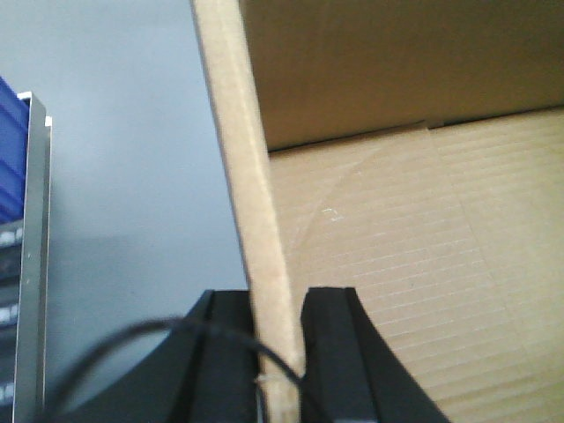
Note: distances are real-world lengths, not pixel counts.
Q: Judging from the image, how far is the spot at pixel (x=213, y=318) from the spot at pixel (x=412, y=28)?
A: It comes to 8.2 inches.
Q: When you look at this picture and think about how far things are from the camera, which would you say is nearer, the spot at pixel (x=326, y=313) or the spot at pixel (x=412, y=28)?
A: That's the spot at pixel (x=326, y=313).
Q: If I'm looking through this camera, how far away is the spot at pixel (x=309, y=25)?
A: Close to 8.7 inches.
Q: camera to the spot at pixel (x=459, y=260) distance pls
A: I'd say 12.2 inches.
